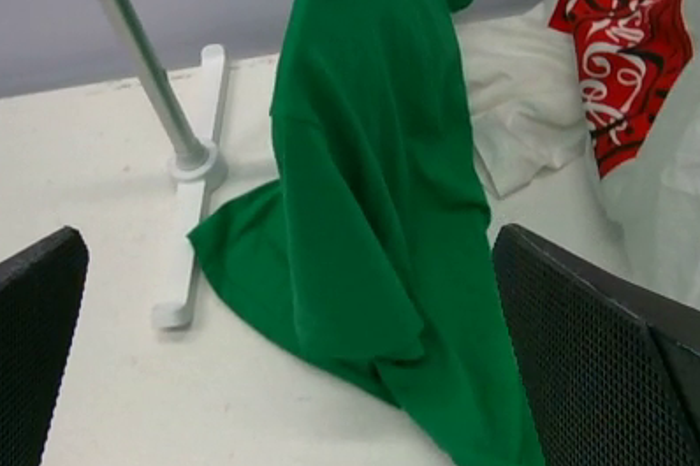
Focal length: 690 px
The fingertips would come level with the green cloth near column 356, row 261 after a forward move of 0.123 meters.
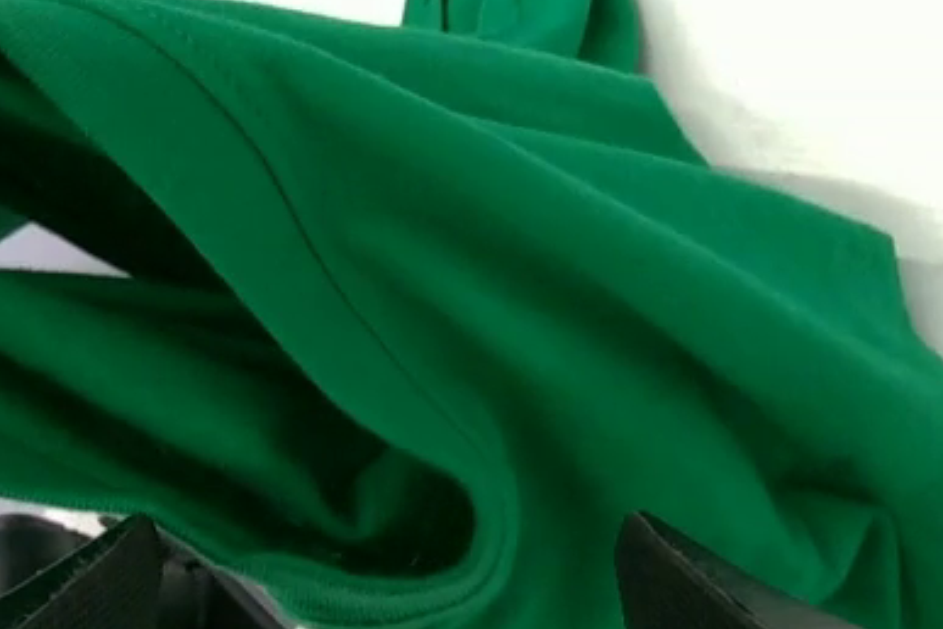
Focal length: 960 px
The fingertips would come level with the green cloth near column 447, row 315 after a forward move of 0.036 meters.
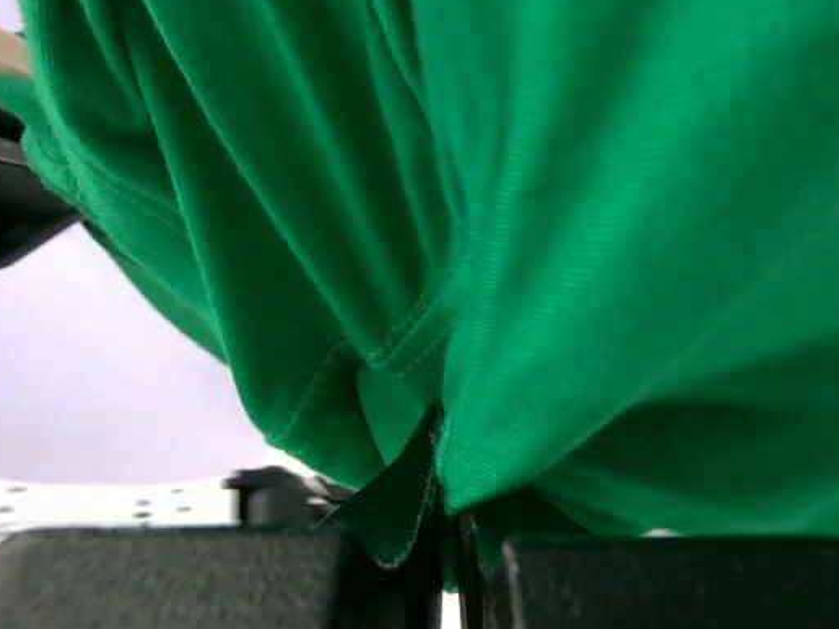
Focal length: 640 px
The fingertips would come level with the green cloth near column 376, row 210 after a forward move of 0.016 meters.
